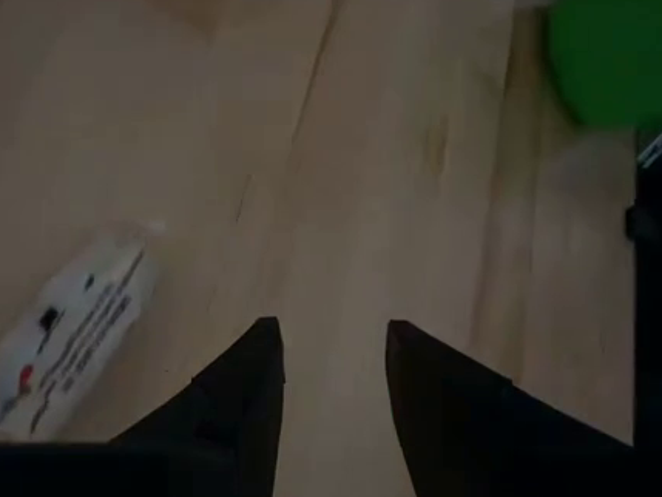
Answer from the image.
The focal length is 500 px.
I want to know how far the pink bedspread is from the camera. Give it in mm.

The camera can't see the pink bedspread from here.

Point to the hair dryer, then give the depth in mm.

I'd need a view that shows the hair dryer, and this one doesn't.

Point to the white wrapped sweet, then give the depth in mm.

(68, 340), 144 millimetres

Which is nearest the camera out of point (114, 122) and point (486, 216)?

Point (114, 122), it seems.

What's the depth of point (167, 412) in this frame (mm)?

Its depth is about 65 millimetres.

